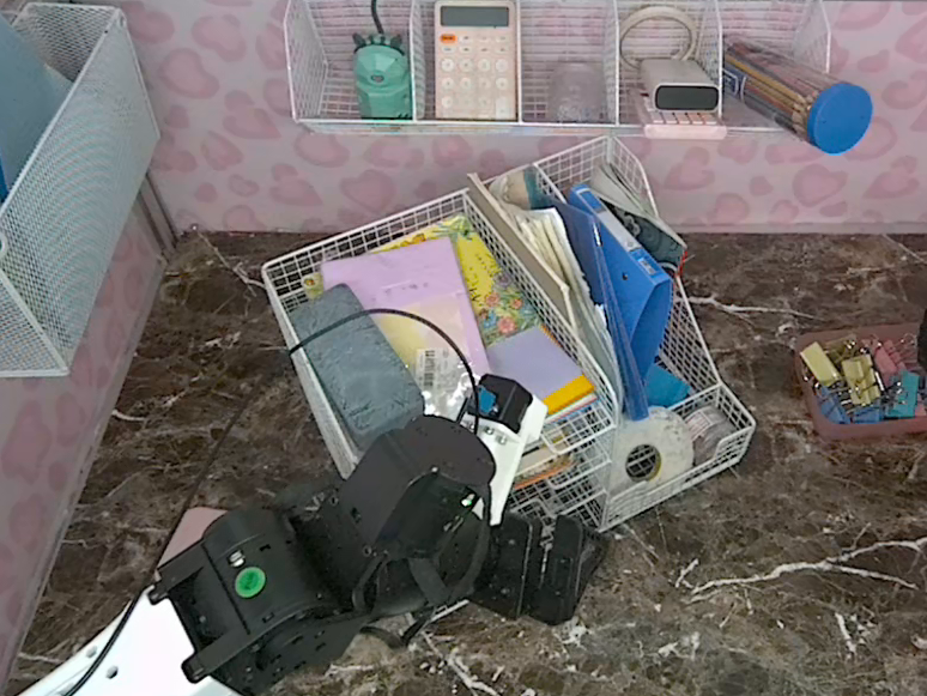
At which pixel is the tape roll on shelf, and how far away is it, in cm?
(644, 12), 97.2 cm
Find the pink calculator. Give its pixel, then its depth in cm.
(474, 41), 96.3 cm
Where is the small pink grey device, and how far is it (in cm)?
(679, 97), 90.8 cm
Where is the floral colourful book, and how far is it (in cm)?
(497, 304), 88.1 cm
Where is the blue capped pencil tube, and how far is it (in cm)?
(835, 116), 84.7 cm
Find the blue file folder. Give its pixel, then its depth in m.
(630, 290), 0.895 m
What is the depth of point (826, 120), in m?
0.846
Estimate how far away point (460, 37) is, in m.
0.964
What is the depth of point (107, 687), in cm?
42.4
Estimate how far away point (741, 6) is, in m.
0.981
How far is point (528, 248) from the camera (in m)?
0.819
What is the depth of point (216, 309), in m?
1.157
